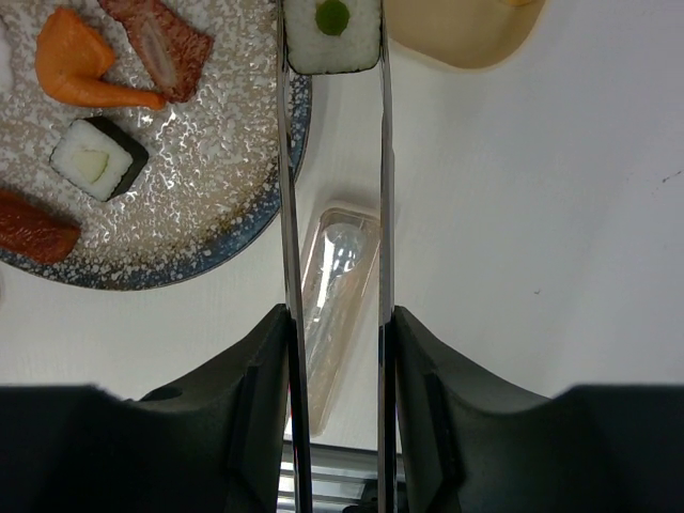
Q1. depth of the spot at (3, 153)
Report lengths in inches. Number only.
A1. 11

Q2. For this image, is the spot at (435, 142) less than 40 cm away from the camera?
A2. yep

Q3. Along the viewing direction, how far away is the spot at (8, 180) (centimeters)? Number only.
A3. 28

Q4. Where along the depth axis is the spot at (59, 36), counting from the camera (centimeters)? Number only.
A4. 23

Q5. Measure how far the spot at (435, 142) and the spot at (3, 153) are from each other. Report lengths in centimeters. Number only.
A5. 29

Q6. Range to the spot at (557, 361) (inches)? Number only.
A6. 14

